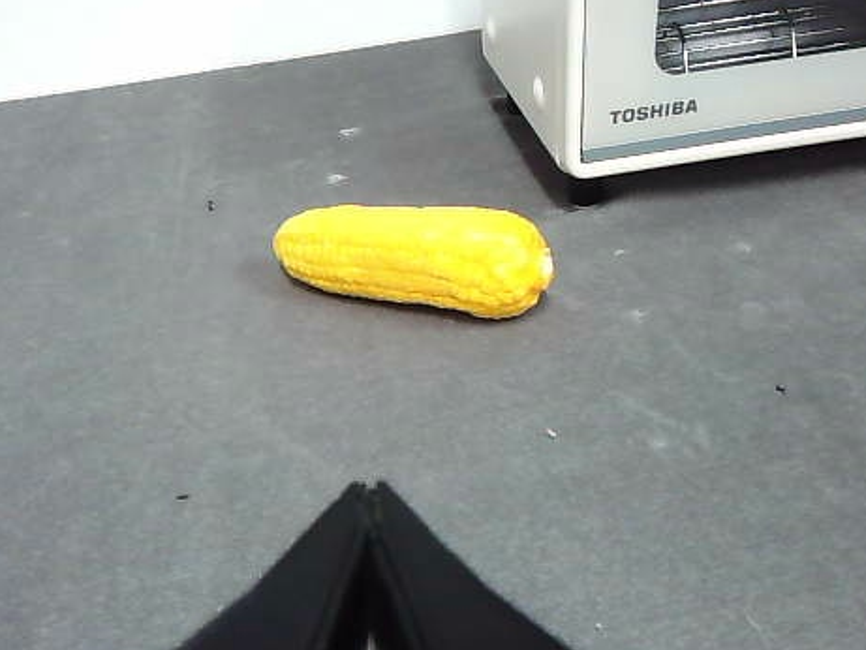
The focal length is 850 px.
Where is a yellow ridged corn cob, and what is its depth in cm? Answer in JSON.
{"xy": [479, 262], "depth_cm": 34.2}
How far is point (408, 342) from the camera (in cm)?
35.8
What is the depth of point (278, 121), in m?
0.603
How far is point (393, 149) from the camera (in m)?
0.537
